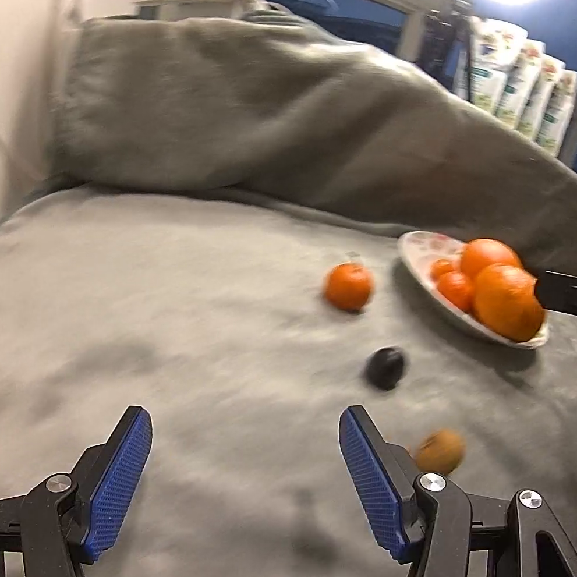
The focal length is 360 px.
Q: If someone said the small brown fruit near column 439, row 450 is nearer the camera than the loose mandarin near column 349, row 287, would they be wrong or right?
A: right
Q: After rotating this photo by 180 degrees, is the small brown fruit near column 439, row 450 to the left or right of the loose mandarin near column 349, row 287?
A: left
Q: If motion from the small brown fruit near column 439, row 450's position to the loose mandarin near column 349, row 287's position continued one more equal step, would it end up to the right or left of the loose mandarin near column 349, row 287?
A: left
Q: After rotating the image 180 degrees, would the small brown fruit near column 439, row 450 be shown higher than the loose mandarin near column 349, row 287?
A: yes
